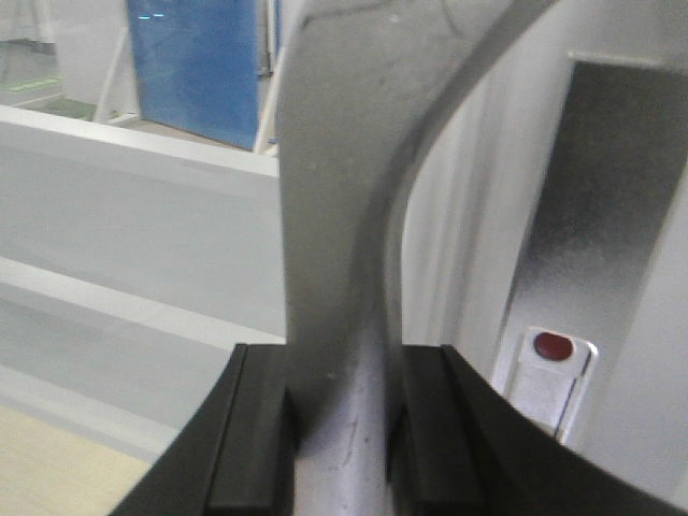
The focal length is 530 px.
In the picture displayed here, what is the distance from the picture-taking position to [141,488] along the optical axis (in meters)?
0.070

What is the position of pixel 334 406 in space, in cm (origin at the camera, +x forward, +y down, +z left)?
(8.9, 2.8, 0.1)

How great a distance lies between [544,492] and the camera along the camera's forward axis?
62mm

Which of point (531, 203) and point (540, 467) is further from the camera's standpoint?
point (531, 203)

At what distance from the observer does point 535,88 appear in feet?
0.559

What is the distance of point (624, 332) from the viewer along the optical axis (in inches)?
7.45

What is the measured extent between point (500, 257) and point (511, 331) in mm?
30

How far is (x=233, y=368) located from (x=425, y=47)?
65 mm

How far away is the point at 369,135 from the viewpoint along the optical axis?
6.7 cm

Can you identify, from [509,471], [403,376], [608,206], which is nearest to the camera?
[509,471]

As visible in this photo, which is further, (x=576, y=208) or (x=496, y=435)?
(x=576, y=208)

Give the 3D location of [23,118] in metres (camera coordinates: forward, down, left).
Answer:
(0.197, -0.044, 0.115)

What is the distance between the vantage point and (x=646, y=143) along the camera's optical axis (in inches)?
6.27

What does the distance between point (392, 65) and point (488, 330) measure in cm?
16.5

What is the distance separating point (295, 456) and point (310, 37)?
67mm

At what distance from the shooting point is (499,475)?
67 millimetres

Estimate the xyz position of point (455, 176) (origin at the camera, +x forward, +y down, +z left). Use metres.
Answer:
(0.193, -0.022, -0.041)

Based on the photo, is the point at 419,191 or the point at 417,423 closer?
the point at 417,423

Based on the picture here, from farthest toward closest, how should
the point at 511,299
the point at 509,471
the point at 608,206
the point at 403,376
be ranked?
the point at 511,299 → the point at 608,206 → the point at 403,376 → the point at 509,471

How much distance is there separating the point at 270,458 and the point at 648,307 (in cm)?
15.9

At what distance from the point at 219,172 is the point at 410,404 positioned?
0.401 ft

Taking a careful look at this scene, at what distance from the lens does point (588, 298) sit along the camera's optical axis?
7.39 inches

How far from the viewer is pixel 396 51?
0.204 ft
